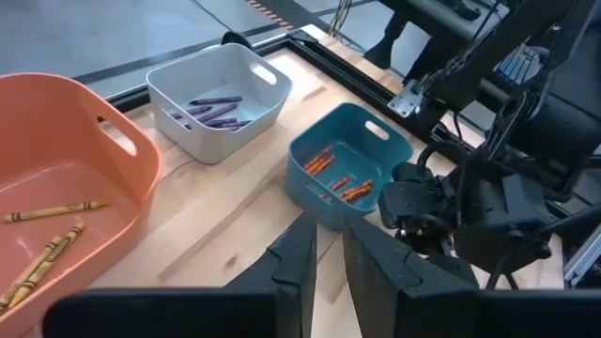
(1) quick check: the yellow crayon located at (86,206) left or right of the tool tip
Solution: left
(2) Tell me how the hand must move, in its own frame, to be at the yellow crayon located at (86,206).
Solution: left: 25.8 centimeters / down: 9.8 centimeters / forward: 21.2 centimeters
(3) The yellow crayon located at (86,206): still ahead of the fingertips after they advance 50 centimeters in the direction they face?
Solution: no
